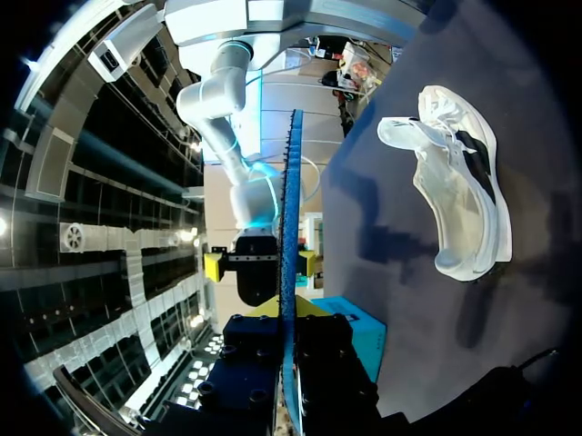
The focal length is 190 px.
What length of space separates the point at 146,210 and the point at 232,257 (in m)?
5.470

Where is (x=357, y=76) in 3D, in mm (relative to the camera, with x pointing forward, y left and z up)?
(1612, -775, 1654)

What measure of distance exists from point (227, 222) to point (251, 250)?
213.7 cm

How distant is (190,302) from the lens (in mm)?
5880

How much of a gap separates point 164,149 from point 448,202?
20.591ft

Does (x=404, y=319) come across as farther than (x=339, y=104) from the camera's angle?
No

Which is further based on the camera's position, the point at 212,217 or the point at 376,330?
the point at 212,217

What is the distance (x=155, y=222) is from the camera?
14.997 ft

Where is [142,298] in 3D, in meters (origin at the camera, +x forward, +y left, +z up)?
(3.583, 3.773, -1.947)

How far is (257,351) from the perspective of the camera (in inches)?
2.54

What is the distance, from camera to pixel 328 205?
0.985 meters

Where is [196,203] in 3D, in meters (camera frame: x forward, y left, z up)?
(6.503, 3.409, 0.691)

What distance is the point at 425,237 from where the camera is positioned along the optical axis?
0.303 metres

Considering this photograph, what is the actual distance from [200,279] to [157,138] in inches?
201.00

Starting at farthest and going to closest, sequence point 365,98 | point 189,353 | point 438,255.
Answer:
1. point 189,353
2. point 365,98
3. point 438,255

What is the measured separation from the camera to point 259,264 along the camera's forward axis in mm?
270

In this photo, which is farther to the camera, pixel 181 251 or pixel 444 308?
pixel 181 251

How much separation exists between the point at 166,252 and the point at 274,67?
5.580 metres

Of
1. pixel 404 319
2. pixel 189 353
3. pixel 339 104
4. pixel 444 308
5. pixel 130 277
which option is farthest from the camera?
pixel 189 353

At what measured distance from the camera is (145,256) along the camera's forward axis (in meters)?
4.025

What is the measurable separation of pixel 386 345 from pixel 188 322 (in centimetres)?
727.4

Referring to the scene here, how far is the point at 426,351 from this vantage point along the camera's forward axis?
0.236m

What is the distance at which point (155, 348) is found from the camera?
11.658ft
